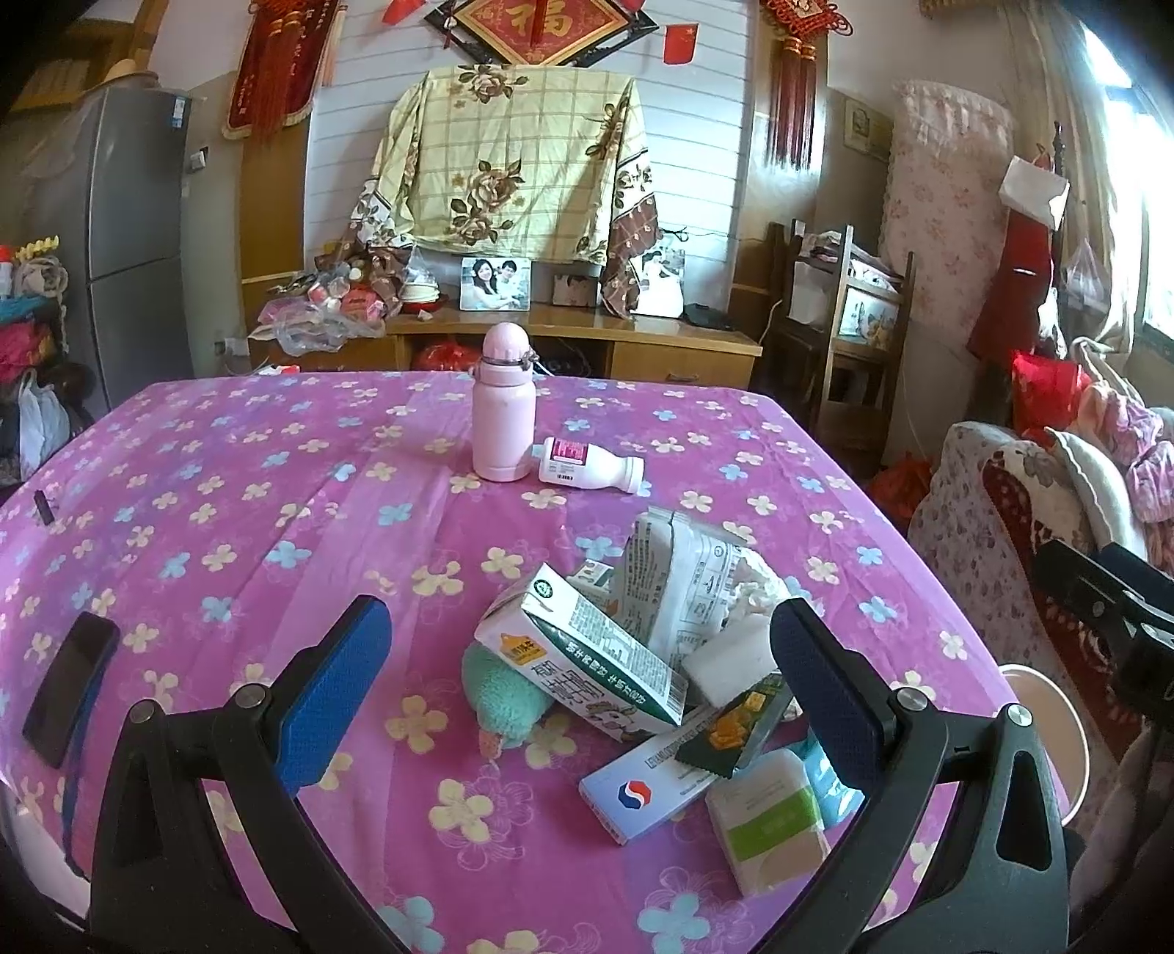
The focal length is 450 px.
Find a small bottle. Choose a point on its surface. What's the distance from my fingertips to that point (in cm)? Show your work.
Where the fingertips would meet: pixel (580, 596), depth ≈ 13.1 cm
Small bottle: pixel (591, 467), depth ≈ 47.2 cm
Forward = object depth - fingertip depth = 47.2 - 13.1 = 34.1 cm
Right of the fingertips ≈ 1.1 cm
Down from the fingertips ≈ -4.7 cm
Total distance = sqrt(forward^2 + right^2 + down^2) = sqrt(34.1^2 + 1.1^2 + (-4.7)^2) = 34.4 cm
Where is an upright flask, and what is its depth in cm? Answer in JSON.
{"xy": [502, 412], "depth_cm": 45.4}
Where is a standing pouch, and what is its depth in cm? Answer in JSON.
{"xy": [683, 580], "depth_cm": 27.4}
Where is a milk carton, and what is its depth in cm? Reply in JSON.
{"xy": [588, 653], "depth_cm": 21.4}
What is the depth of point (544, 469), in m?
0.471
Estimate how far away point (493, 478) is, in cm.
49.0
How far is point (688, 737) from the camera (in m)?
0.231
